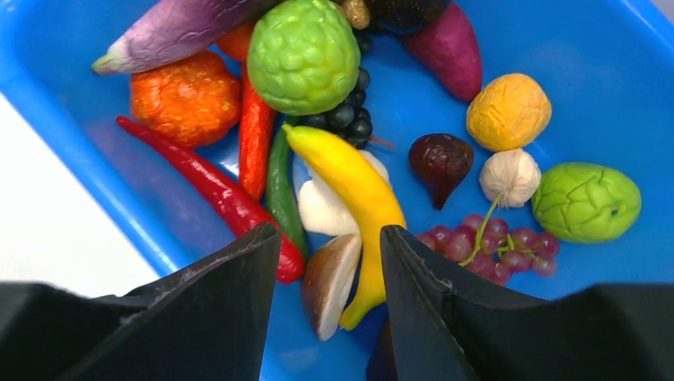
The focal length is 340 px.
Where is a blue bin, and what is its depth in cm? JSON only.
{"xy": [593, 47], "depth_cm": 22.3}
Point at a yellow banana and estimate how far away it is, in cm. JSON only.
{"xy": [345, 170], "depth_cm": 22.0}
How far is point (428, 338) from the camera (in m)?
0.078
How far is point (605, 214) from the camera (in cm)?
24.3
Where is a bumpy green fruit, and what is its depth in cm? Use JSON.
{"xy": [586, 200], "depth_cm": 24.7}
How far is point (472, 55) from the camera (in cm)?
27.7
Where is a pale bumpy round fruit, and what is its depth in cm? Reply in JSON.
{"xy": [509, 115], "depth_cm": 26.0}
